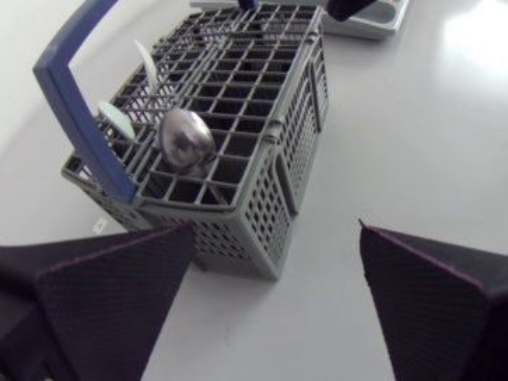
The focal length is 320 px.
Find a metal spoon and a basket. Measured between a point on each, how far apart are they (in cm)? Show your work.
Metal spoon: pixel (189, 139), depth ≈ 14.9 cm
Basket: pixel (220, 118), depth ≈ 18.8 cm
Offset across the image ≈ 1.5 cm
Depth offset = 18.8 − 14.9 = 3.9 cm
Distance = √(offset across the image² + depth offset²) = √(1.5² + 3.9²) = 4.2 cm
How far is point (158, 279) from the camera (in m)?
0.078
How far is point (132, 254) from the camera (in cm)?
6.6
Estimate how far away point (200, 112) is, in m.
0.192
